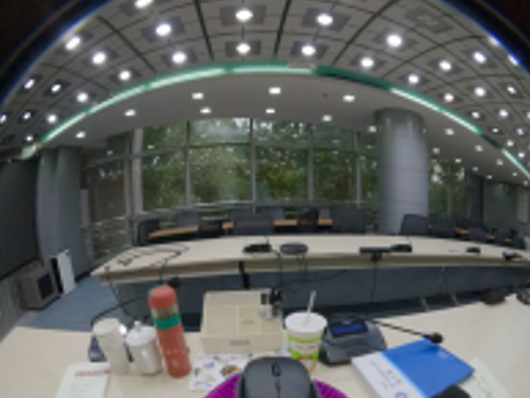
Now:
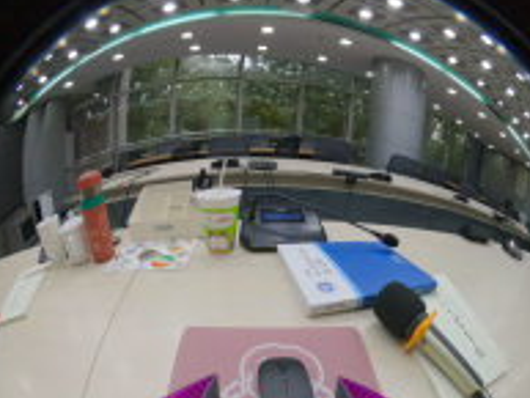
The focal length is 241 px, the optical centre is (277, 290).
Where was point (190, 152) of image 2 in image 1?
[214, 226]
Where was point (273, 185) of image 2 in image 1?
[306, 268]
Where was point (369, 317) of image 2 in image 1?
out of view
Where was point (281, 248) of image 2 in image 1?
[355, 361]
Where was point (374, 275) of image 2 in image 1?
[431, 377]
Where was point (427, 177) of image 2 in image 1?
[437, 230]
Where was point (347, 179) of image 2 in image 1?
[373, 256]
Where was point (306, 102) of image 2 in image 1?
[313, 165]
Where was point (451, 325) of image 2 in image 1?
out of view
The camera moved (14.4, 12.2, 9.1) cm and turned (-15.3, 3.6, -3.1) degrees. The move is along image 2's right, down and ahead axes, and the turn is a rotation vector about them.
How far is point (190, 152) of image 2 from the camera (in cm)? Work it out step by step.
Same point in image 1: (214, 226)
Lens distortion: too large to triangulate
Estimated depth ≈ 229.8 cm
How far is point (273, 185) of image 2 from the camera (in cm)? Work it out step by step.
Same point in image 1: (306, 268)
Lens distortion: too large to triangulate
Estimated depth ≈ 155.1 cm
